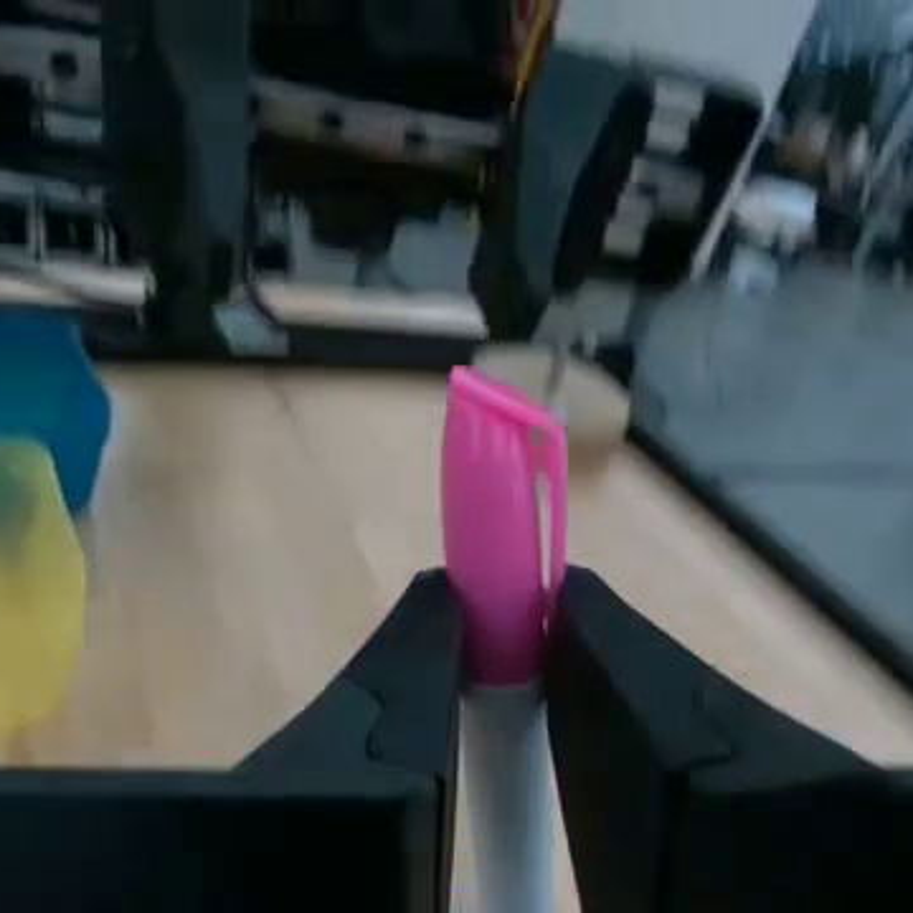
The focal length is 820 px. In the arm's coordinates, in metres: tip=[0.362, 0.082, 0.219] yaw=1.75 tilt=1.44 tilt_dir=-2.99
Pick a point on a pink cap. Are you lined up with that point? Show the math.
Pink cap: at (500, 518)
Where the gripper would land, going straight down: (488, 598)
Error right in the image ≈ -0.004 m
Error up in the image ≈ -0.010 m (measured parallel to the ground, though from here the point appears above the landing spot)
Image right, in the arm's axes = (cos(yaw), sin(yaw)) = (cos(1.75), sin(1.75)) = (-0.178, 0.984)
Image up, in the arm's axes = (-sin(yaw), cos(yaw)) = (-0.984, -0.178)
Move = error right * image right + error up * image up = -0.004 * (-0.178, 0.984) + (-0.010) * (-0.984, -0.178) = (0.011, -0.002) m
Goal = tip + move = (0.362, 0.082) + (0.011, -0.002) = (0.373, 0.080) m
Length of the move = sqrt(0.011^2 + (-0.002)^2) = 0.011 m
Lined up (within 0.02 m)? 0.011 < 0.02, so yes
